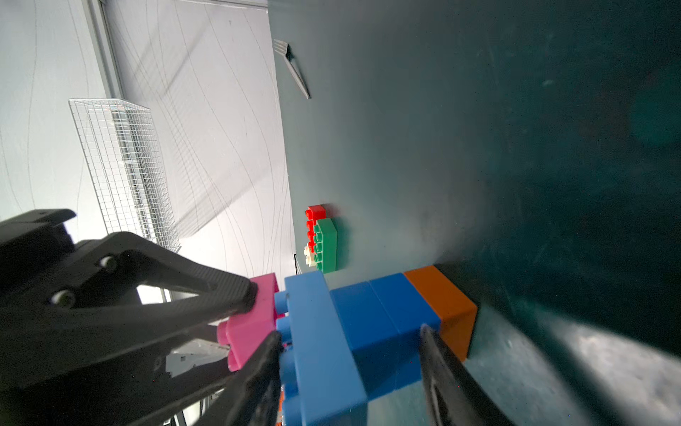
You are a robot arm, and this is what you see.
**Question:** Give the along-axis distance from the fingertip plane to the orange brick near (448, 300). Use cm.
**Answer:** 1.5 cm.

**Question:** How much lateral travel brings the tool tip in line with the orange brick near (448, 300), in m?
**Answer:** 0.046 m to the right.

